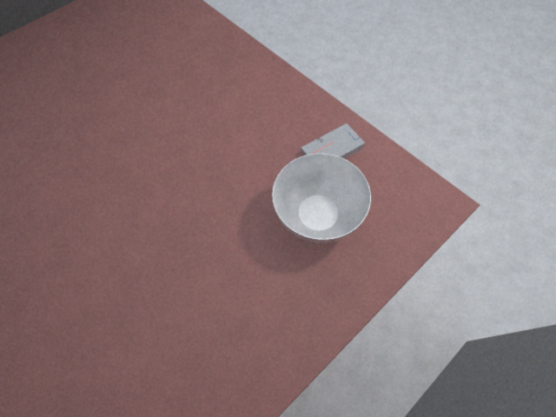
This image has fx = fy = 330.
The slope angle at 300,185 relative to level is 46°.
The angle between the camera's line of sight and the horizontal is 64°.
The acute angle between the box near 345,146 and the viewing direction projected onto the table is 63°.
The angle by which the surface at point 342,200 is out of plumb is 50°.
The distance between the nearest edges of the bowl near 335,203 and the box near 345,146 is 1.1 in.
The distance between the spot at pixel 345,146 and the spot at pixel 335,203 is 5.5 in.
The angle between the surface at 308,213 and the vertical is 90°.
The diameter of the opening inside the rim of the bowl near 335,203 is 7.1 in.
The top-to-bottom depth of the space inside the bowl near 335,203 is 3.2 in.
